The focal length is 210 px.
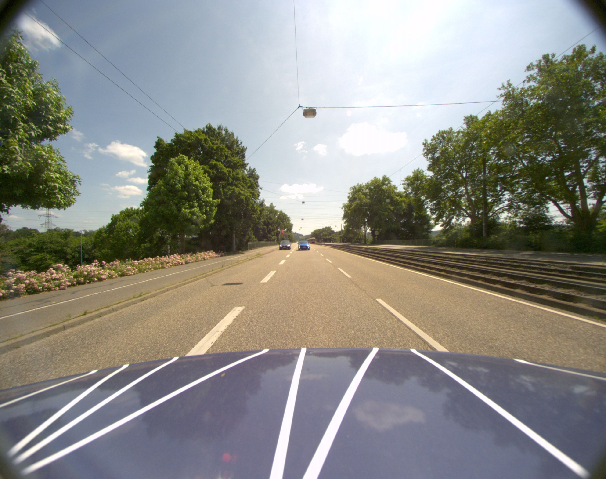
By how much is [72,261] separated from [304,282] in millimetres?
58313

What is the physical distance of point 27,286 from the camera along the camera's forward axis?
20.1ft

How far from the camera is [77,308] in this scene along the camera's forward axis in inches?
213

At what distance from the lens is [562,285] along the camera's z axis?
7.75 m

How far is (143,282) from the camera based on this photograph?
8626 millimetres

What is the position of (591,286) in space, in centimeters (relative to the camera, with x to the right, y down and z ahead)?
(1055, 163, 781)

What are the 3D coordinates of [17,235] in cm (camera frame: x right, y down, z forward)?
(-2288, -49, 1697)

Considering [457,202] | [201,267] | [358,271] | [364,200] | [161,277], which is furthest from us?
[364,200]

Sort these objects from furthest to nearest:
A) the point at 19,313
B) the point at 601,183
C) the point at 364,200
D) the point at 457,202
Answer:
the point at 364,200, the point at 457,202, the point at 601,183, the point at 19,313

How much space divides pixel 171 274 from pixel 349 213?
5491cm

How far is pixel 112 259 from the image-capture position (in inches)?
1401

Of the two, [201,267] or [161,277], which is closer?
[161,277]

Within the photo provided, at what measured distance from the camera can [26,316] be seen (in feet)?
15.7

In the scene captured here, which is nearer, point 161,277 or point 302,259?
point 161,277

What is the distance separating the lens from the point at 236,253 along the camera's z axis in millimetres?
25899

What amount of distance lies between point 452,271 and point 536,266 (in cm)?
404

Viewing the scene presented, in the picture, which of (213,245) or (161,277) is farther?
(213,245)

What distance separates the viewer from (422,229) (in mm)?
62953

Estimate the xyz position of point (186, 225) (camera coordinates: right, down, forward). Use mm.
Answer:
(-8425, -1155, 15265)

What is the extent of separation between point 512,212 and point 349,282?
1426 inches

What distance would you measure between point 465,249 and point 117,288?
117 feet

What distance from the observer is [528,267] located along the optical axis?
11.1m

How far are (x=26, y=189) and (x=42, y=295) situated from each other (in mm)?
3115
